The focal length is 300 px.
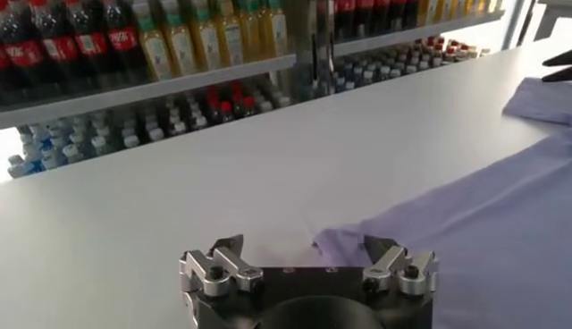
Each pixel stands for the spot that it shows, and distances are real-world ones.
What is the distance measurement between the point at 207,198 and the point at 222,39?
0.700 metres

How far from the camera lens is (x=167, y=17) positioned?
771 mm

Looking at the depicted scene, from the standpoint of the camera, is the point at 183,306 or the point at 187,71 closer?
the point at 183,306

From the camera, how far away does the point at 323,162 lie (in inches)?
12.82

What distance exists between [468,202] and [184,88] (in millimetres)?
793

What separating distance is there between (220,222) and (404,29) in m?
1.116

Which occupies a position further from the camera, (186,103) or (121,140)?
(186,103)

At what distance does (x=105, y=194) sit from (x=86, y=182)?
3.8 cm

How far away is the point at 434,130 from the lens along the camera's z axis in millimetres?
366

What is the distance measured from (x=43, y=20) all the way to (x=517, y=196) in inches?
37.11

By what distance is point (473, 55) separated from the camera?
1.266 metres

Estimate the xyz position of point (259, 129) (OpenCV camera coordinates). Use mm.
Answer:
(-35, -54, 397)

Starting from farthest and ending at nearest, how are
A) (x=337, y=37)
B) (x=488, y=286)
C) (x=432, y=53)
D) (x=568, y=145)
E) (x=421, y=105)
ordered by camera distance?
(x=432, y=53)
(x=337, y=37)
(x=421, y=105)
(x=568, y=145)
(x=488, y=286)

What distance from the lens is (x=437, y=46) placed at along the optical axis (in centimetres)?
128.0

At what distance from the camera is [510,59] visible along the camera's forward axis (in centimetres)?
55.8

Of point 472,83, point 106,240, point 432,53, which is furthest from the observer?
point 432,53

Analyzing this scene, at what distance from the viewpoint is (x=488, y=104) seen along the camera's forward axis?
41.5cm

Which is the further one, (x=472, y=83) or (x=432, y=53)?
(x=432, y=53)

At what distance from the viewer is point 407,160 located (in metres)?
0.319

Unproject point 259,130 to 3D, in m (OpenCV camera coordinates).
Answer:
(-0.035, -0.051, 0.395)

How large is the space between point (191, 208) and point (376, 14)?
3.355 ft

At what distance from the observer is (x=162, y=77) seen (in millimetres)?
826

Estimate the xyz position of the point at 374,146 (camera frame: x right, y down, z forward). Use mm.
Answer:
(103, -27, 346)
